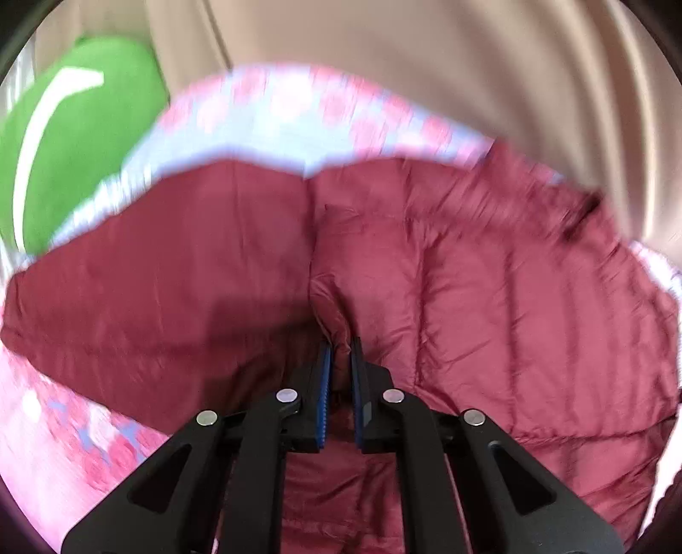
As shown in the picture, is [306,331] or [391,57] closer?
[306,331]

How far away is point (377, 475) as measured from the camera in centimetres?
11.1

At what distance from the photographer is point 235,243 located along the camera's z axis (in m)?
0.152

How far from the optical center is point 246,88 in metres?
0.191

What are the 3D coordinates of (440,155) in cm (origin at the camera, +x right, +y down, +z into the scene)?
(10.1, -12.2, 22.8)

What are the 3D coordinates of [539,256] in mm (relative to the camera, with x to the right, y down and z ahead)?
(170, -18, 174)

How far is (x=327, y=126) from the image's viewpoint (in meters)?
0.204

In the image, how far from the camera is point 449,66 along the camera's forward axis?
0.168 meters

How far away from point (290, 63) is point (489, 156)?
23.0 cm

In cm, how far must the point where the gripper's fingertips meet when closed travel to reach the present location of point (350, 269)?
4.2

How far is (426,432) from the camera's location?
59 mm

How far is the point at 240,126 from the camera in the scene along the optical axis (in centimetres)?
19.2

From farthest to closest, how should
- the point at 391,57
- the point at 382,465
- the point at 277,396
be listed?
the point at 391,57, the point at 382,465, the point at 277,396

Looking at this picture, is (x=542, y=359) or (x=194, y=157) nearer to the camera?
(x=542, y=359)

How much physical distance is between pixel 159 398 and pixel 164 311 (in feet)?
0.176

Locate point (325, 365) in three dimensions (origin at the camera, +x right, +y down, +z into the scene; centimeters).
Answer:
(-0.5, 3.4, 9.9)

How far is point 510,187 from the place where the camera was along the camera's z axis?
0.199 metres

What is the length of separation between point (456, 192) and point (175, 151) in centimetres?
25.5

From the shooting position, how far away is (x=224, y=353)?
5.07 inches

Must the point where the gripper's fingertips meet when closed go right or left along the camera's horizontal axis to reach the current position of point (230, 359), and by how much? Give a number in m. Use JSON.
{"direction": "left", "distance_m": 0.059}

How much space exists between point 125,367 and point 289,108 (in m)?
0.242

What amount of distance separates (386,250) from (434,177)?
0.310ft

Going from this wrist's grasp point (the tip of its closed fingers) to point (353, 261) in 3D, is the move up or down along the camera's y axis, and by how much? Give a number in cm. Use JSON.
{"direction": "up", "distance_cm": 4.4}

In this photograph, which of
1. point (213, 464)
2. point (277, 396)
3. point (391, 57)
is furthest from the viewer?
point (391, 57)

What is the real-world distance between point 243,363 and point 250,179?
12.2cm

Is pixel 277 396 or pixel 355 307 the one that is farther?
pixel 355 307

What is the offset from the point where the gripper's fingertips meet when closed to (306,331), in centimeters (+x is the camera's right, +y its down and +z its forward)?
(-1.8, -0.5, 1.2)
